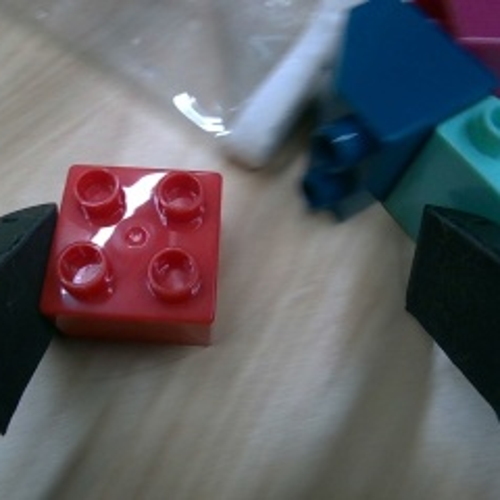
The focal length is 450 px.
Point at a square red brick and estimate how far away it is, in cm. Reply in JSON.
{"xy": [136, 253], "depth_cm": 8.2}
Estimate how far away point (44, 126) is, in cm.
12.0
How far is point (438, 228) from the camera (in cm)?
8.2
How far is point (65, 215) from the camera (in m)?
0.09
